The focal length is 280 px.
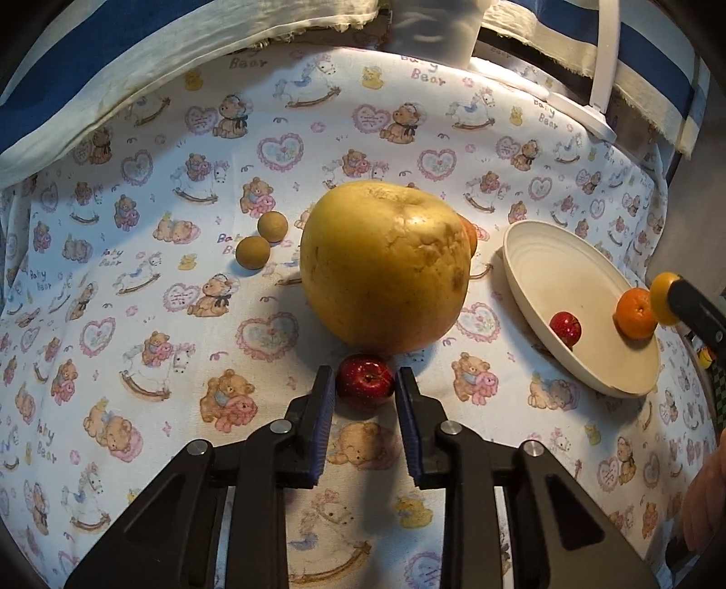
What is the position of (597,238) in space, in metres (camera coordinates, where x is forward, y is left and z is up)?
(0.287, -0.341, 0.093)

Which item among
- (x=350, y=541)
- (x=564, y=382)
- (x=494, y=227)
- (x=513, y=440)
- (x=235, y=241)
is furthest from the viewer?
(x=494, y=227)

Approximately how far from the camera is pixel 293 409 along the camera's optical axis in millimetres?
90

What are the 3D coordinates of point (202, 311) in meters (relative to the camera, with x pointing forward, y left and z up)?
(0.153, 0.098, -0.005)

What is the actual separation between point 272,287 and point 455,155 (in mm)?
187

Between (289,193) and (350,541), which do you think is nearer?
(350,541)

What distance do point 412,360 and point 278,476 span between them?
0.328ft

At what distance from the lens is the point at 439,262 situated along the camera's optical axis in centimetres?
10.6

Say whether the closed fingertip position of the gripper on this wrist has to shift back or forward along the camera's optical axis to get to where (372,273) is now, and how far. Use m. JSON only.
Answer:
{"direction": "back", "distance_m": 0.026}

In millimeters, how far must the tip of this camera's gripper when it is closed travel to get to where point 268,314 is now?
67

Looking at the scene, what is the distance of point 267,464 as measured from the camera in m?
0.062

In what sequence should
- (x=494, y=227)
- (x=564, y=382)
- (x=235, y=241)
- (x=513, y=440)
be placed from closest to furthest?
(x=513, y=440) → (x=564, y=382) → (x=235, y=241) → (x=494, y=227)

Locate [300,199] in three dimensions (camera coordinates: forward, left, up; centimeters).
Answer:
(21.6, 5.1, 8.6)

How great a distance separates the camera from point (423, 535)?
8.8cm

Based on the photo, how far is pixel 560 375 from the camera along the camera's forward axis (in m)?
0.149

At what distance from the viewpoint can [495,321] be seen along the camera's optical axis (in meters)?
0.176

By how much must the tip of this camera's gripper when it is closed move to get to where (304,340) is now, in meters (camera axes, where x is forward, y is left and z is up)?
(0.019, 0.031, 0.014)

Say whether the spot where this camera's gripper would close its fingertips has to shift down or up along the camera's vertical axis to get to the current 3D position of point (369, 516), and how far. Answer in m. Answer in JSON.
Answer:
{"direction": "down", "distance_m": 0.057}

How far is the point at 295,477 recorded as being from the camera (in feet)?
0.214

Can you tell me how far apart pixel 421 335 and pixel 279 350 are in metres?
0.075

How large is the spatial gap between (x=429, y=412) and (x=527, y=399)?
0.094 meters

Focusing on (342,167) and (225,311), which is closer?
(225,311)

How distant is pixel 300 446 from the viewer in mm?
73

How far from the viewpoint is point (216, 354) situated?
5.35 inches

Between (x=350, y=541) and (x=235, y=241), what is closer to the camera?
(x=350, y=541)

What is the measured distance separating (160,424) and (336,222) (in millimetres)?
131

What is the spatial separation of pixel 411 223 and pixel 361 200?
25 millimetres
